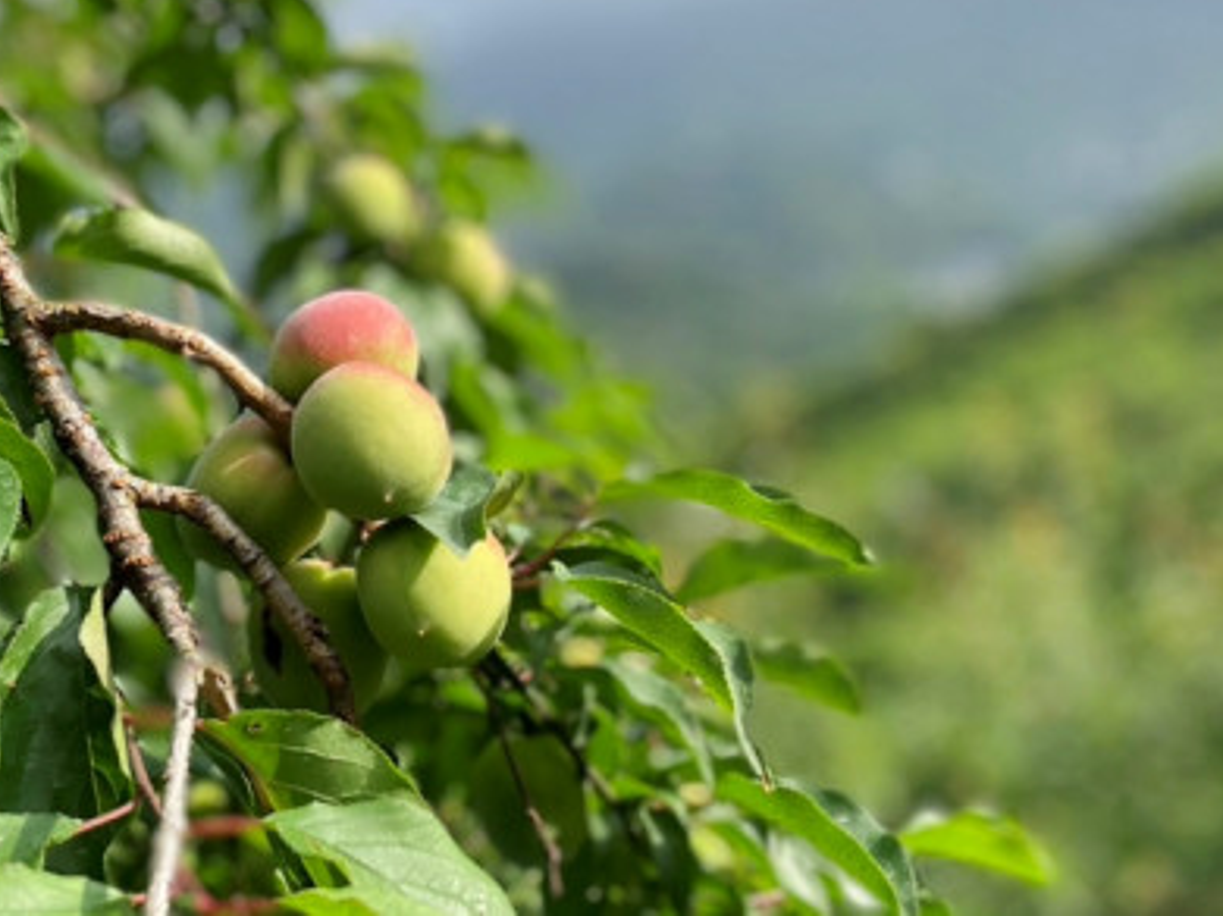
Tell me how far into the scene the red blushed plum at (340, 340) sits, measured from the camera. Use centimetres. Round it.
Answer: 77 cm.
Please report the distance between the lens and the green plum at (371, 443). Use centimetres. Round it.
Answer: 71 cm.
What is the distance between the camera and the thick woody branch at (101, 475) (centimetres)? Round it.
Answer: 72 cm.
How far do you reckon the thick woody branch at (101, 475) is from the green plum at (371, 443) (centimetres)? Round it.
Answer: 7 cm.
